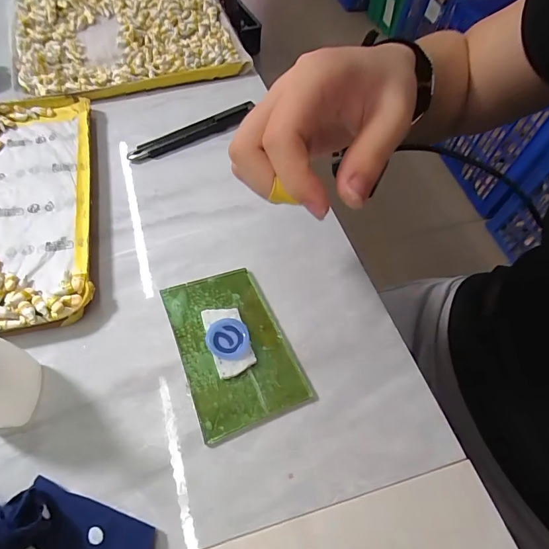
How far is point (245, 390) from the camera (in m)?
0.24
